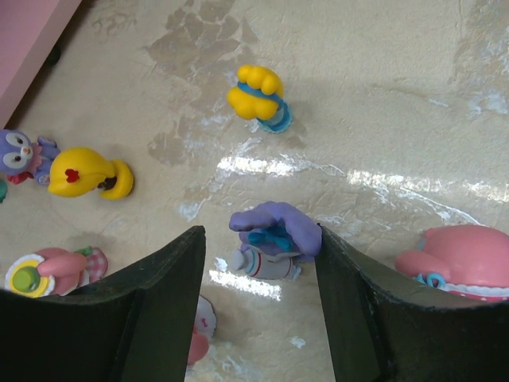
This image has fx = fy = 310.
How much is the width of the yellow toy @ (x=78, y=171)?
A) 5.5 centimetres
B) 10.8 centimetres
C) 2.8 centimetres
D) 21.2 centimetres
C) 2.8 centimetres
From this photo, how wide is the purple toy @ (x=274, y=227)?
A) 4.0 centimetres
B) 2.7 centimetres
A) 4.0 centimetres
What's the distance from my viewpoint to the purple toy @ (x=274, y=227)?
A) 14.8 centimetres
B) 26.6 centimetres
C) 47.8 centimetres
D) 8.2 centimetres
A) 14.8 centimetres
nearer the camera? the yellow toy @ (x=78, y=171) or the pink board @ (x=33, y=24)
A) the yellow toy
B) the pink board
A) the yellow toy
